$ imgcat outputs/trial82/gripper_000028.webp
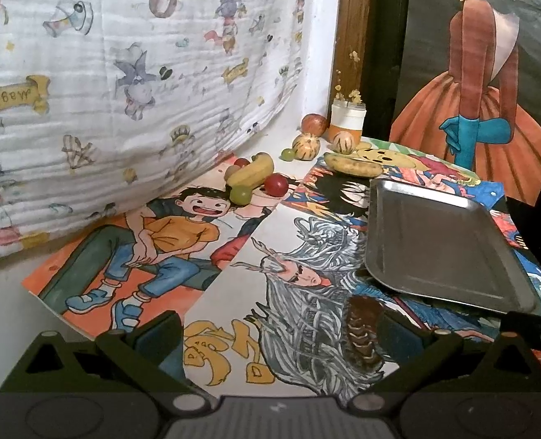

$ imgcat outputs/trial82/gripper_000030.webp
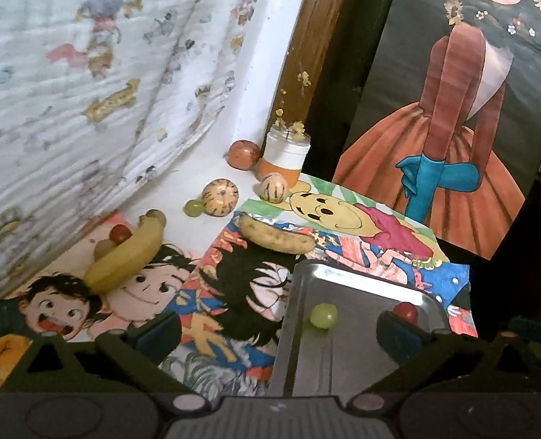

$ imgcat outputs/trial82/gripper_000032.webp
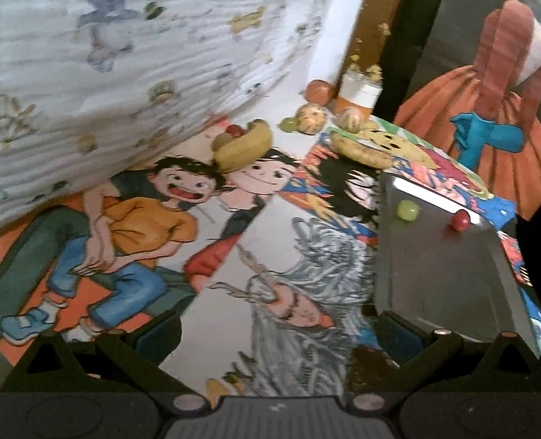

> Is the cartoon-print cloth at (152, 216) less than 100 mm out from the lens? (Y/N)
N.
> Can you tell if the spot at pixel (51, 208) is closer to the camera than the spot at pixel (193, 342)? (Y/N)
N.
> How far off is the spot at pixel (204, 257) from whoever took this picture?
The camera is 219 mm from the spot at pixel (204, 257).
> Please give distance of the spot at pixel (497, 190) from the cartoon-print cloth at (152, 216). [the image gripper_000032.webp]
Best guess: 1007 mm.
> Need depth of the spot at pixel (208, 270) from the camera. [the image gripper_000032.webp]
The spot at pixel (208, 270) sits about 210 mm away.
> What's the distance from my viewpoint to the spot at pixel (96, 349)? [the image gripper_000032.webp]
It's roughly 77 mm from the lens.
